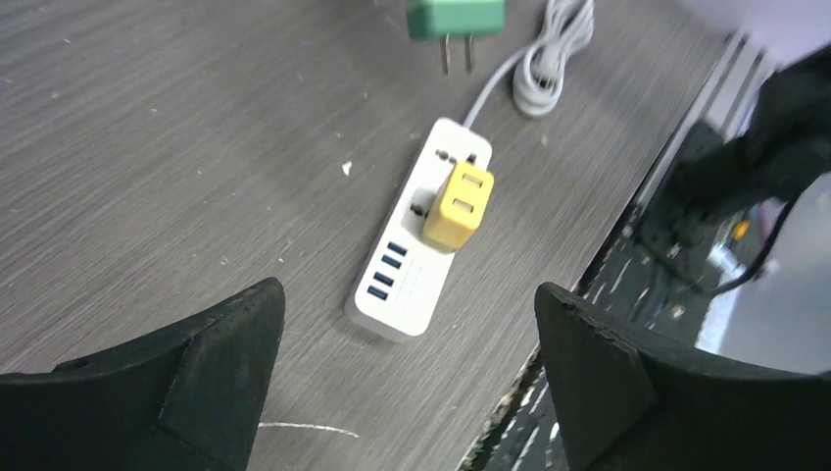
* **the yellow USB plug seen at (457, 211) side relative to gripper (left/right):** right
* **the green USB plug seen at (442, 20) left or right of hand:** right
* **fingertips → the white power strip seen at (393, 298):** 108 millimetres
